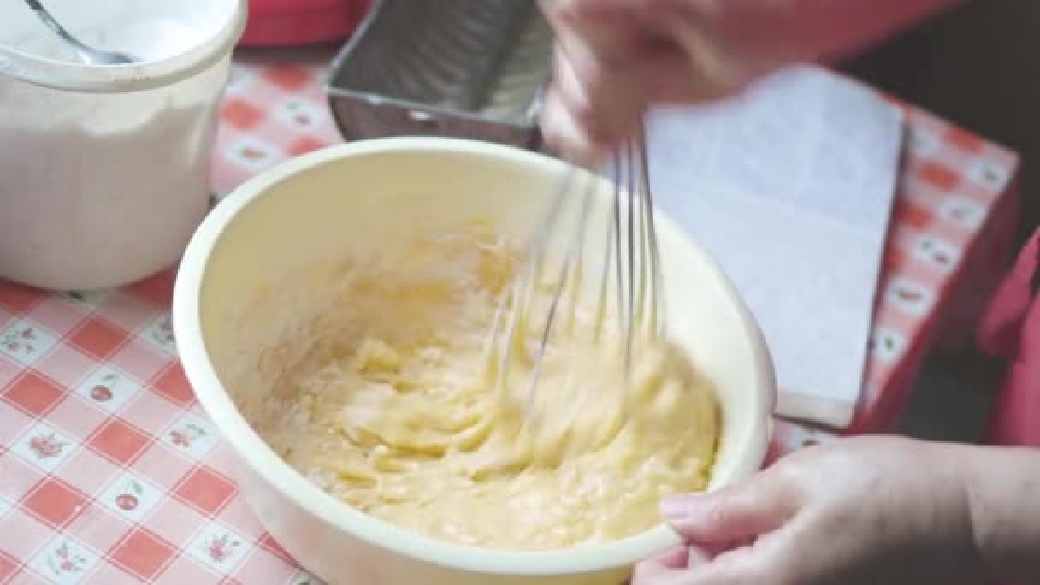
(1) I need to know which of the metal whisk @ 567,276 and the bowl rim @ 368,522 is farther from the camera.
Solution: metal whisk
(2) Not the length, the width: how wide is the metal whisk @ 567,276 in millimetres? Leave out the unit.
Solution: 69
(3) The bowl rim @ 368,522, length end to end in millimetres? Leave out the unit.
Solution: 231
